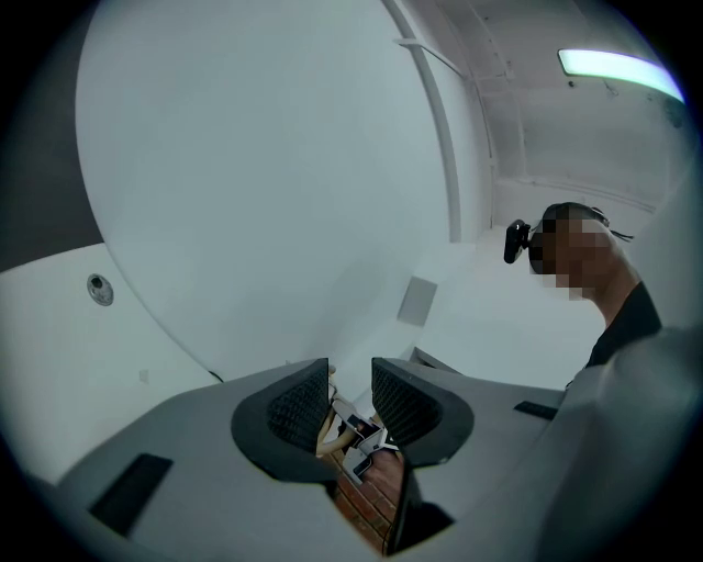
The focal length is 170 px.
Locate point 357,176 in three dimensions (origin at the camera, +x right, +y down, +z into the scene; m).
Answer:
(0.027, -0.333, 0.490)

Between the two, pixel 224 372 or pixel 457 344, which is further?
pixel 457 344

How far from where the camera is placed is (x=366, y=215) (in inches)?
21.67

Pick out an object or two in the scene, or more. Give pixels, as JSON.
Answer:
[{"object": "person", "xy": [615, 319]}]

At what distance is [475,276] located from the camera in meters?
0.92

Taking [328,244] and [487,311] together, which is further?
[487,311]

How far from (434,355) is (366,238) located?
22.32 inches

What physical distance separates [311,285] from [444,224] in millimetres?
866

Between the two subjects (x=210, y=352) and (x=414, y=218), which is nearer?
(x=210, y=352)

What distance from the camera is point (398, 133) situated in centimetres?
53.2

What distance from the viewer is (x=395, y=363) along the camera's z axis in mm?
87

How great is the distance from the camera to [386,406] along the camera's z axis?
8.2cm

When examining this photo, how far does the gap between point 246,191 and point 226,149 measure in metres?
0.11

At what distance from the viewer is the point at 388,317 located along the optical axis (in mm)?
771

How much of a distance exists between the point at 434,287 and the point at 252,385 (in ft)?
2.51

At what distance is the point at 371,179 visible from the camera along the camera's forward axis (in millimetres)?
524

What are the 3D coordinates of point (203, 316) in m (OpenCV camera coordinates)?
(-0.369, 0.099, 0.334)

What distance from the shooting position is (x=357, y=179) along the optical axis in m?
0.49
